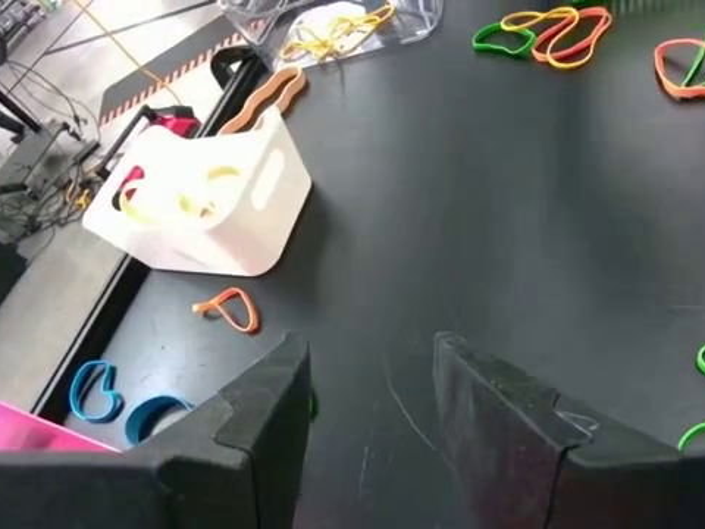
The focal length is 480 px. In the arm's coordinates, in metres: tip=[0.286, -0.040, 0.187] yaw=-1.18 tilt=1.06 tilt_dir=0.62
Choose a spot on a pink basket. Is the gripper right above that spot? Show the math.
Pink basket: pixel (5, 431)
Where the gripper would land: (489, 515)
Offset right in the picture: about -0.367 m
Offset up in the picture: about 0.083 m
Picture right, in the arm's axes = (cos(yaw), sin(yaw)) = (cos(-1.18), sin(-1.18)) = (0.381, -0.925)
Picture up, in the arm's axes = (-sin(yaw), cos(yaw)) = (0.925, 0.381)
Move = offset right * picture right + offset up * picture up = -0.367 * (0.381, -0.925) + 0.083 * (0.925, 0.381) = (-0.063, 0.371) m
New position = tip + move = (0.286, -0.040) + (-0.063, 0.371) = (0.223, 0.331) m
Length of the move = sqrt((-0.063)^2 + 0.371^2) = 0.376 m
Lined up (within 0.02 m)? 0.376 >= 0.02, so no
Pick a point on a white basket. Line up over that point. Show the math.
White basket: pixel (226, 243)
Where the gripper would land: (489, 515)
Offset right in the picture: about -0.159 m
Offset up in the picture: about 0.201 m
Picture right, in the arm's axes = (cos(yaw), sin(yaw)) = (cos(-1.18), sin(-1.18)) = (0.381, -0.925)
Picture up, in the arm's axes = (-sin(yaw), cos(yaw)) = (0.925, 0.381)
Move = offset right * picture right + offset up * picture up = -0.159 * (0.381, -0.925) + 0.201 * (0.925, 0.381) = (0.125, 0.224) m
New position = tip + move = (0.286, -0.040) + (0.125, 0.224) = (0.411, 0.184) m
Length of the move = sqrt(0.125^2 + 0.224^2) = 0.257 m
Lined up already (within 0.02 m)? 0.257 >= 0.02, so no
